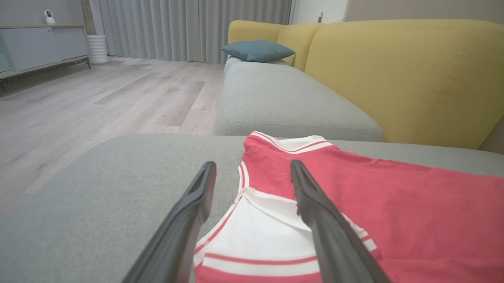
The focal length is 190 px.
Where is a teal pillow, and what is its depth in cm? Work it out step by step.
Location: (258, 50)
Edge pixels: (223, 51), (294, 51)
Size in pixels = 294 - 223 = 71 px
Physical size ≈ 62.4 cm
Depth = focal length × physical size / size in pixels = 190 × 62.4 / 71 = 167.0 cm
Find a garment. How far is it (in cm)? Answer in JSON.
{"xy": [393, 212], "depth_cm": 23.6}
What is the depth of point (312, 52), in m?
1.38
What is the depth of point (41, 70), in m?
2.05
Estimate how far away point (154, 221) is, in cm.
21.2
